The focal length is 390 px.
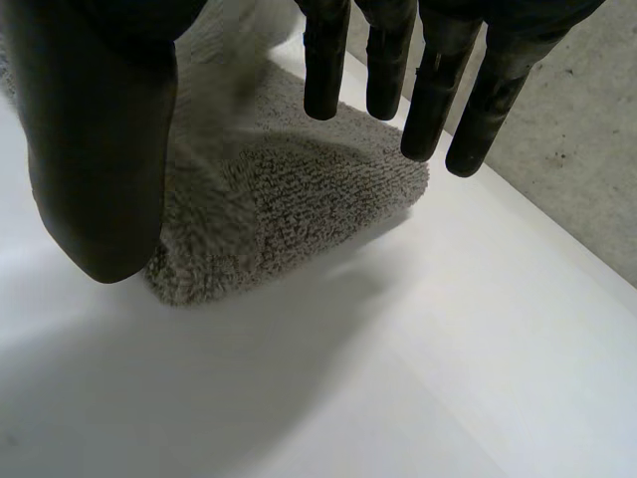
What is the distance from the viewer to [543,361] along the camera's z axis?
0.333m

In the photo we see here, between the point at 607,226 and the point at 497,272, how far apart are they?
29.6 centimetres

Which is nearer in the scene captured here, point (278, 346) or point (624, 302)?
point (278, 346)

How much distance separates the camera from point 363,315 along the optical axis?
277mm

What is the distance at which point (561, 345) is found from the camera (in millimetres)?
359

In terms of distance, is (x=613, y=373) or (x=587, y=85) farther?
(x=587, y=85)

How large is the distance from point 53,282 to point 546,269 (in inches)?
18.62

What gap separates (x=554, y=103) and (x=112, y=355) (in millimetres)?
637

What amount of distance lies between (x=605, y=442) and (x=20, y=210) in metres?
0.444

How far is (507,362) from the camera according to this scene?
0.311 metres

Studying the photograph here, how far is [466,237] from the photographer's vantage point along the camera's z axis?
406mm

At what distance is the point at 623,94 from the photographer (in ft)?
1.711

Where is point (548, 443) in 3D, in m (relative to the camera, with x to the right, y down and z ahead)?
(0.166, 0.148, 0.276)

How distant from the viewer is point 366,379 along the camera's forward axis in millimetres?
245

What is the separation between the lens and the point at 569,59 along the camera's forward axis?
0.548 metres

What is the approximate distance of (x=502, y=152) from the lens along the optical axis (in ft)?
2.031

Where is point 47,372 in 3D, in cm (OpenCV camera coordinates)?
(-12.7, 6.5, 18.4)

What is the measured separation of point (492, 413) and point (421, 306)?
88 mm

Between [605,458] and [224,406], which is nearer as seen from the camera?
[224,406]

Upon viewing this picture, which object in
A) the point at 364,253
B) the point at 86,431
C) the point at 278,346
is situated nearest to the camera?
the point at 86,431

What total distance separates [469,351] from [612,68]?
1.566ft

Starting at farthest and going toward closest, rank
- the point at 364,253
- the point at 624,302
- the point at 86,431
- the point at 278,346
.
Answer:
the point at 624,302 → the point at 364,253 → the point at 278,346 → the point at 86,431

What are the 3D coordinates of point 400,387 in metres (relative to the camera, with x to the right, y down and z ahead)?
(0.055, 0.098, 0.252)
